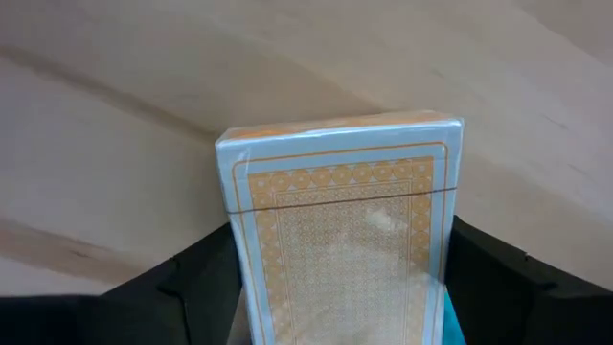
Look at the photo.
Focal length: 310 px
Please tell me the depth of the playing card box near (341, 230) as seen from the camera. About 3.3 inches
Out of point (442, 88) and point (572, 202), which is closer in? Point (442, 88)
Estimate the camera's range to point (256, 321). About 3.7 inches
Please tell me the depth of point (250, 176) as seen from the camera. About 3.1 inches
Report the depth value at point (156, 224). About 4.3 inches
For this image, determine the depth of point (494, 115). About 4.1 inches
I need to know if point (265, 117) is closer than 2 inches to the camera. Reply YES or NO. NO
